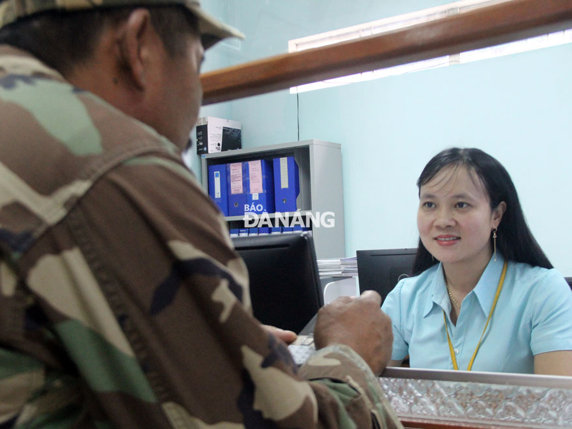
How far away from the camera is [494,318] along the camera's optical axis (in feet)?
4.32

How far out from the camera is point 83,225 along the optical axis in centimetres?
39

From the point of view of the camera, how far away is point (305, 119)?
155 inches

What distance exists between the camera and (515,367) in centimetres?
124

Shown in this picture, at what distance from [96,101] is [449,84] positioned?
329cm

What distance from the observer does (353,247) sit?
3.73 m

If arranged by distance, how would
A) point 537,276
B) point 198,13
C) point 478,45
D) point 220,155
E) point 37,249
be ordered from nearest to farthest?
point 37,249 → point 198,13 → point 478,45 → point 537,276 → point 220,155

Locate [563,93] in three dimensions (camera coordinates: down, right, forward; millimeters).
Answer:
(-715, 1638, 3047)

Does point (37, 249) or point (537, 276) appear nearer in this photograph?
point (37, 249)

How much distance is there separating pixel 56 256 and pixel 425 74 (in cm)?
341

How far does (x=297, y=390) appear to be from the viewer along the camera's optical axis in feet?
1.45

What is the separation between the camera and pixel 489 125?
327 cm

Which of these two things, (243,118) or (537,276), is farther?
(243,118)

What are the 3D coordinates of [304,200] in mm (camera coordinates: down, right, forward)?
(-92, 127, 3480)

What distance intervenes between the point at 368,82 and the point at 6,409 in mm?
3555

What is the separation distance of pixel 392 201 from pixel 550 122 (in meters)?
1.09

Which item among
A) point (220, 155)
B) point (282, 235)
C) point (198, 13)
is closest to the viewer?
point (198, 13)

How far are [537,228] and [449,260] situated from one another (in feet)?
6.52

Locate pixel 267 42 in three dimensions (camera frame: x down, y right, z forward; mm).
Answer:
(-1289, -142, 3880)

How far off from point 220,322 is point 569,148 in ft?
10.4

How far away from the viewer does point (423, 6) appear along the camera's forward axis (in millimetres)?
3498

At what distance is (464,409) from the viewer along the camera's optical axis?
0.59m

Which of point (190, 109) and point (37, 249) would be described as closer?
point (37, 249)
